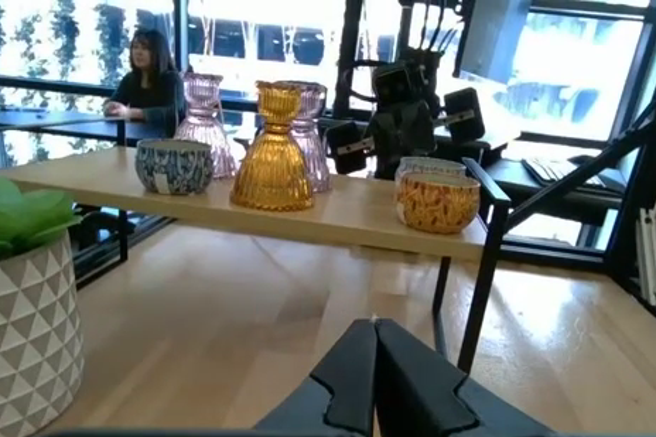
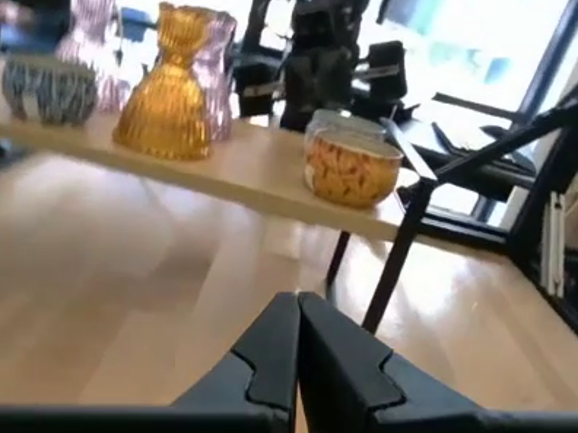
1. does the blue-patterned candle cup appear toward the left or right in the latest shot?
left
